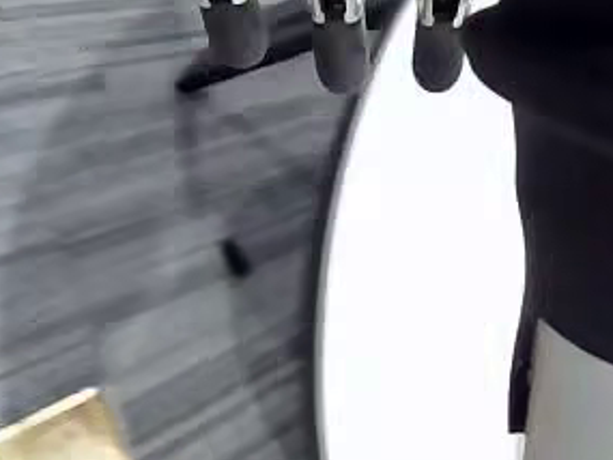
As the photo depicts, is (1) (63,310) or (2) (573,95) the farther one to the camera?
(1) (63,310)

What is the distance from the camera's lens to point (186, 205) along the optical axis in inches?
30.56

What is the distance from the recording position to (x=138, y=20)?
0.751 metres

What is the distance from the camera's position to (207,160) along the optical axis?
78.4 centimetres

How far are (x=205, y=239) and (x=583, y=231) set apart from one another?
2.421 feet

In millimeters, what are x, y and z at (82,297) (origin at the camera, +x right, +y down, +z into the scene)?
(-214, 64, 737)

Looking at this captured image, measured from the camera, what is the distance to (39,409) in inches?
28.26

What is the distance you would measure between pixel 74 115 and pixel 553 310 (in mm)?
721

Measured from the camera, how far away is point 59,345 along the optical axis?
73.2 centimetres

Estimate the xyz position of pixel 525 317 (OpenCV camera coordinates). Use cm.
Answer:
(2.7, 1.1, 7.7)

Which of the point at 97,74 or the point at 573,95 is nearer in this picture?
the point at 573,95

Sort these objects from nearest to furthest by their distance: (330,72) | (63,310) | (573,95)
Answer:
(573,95)
(330,72)
(63,310)

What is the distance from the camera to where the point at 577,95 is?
0.174 ft

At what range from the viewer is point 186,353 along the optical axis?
2.543 ft

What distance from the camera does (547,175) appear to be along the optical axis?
0.061m

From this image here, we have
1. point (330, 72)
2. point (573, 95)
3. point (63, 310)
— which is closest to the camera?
point (573, 95)

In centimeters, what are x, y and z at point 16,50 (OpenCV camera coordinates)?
(-27.4, -17.8, 71.2)

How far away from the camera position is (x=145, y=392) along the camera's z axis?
29.83 inches

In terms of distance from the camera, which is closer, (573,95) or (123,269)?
(573,95)

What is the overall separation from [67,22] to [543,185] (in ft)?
2.437

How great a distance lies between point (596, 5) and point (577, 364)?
0.037 meters

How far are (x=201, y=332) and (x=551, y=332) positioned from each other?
28.85 inches
